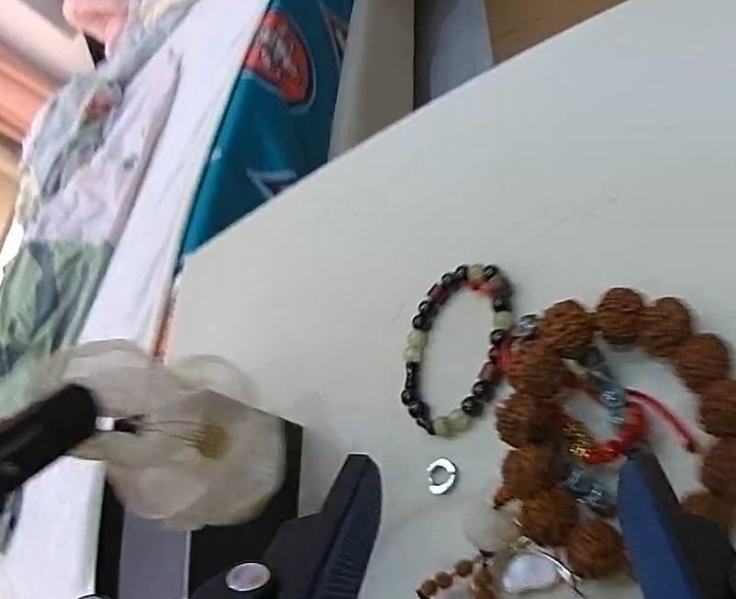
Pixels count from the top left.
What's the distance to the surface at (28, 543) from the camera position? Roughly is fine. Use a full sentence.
The estimated depth of the surface at (28, 543) from the camera is 21 inches.
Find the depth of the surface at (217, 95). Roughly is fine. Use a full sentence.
The z-distance from the camera to the surface at (217, 95) is 25 inches.
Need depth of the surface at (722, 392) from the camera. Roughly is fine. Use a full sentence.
The camera sees the surface at (722, 392) at a depth of 5 inches.
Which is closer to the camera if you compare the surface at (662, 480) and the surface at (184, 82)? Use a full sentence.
Of the surface at (662, 480) and the surface at (184, 82), the camera is closer to the surface at (662, 480).
